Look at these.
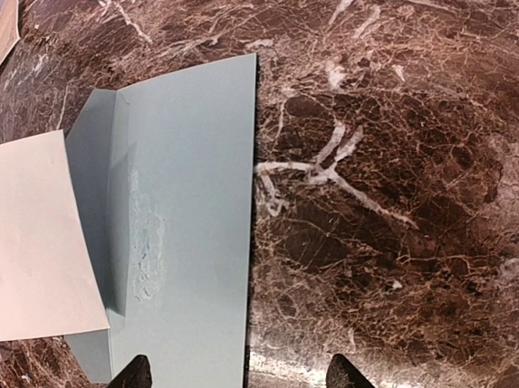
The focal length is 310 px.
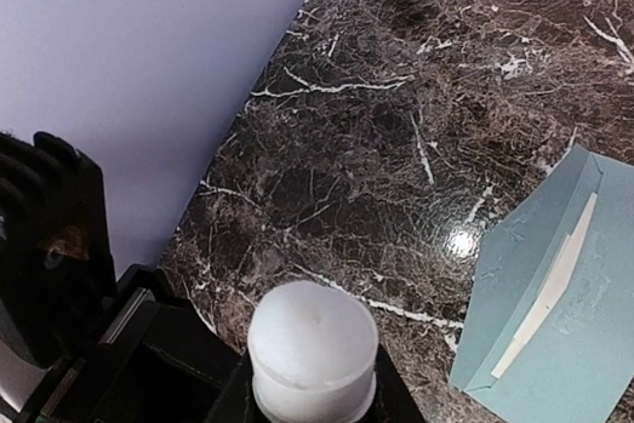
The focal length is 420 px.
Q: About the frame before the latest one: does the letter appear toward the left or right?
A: left
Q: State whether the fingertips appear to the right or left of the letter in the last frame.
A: left
